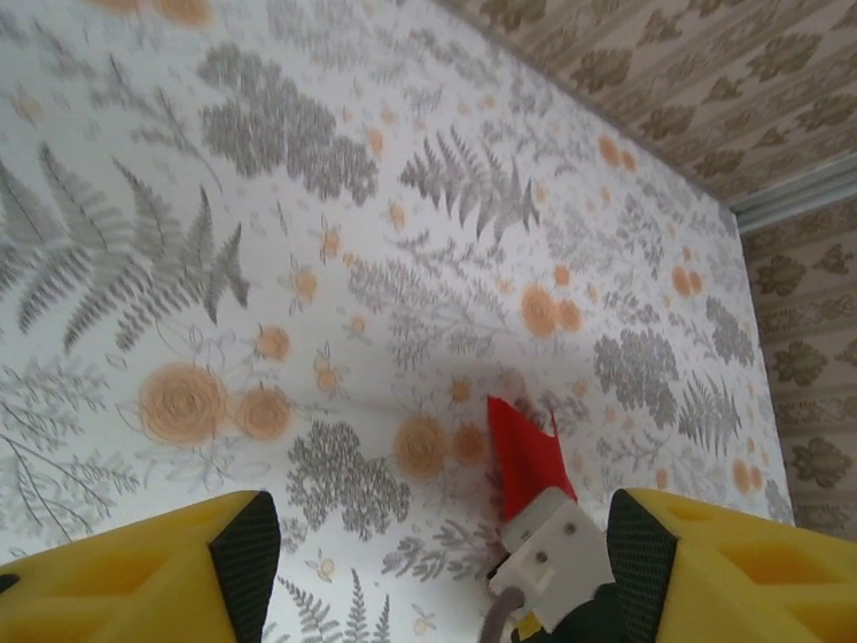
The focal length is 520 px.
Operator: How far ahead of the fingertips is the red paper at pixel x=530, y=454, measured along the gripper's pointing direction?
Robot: 23.5 cm along the approach axis.
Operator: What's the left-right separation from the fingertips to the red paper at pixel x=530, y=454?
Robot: That's 7.0 cm to the right.
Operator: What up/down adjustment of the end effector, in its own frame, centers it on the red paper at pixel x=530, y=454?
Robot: Go 18.4 cm down.
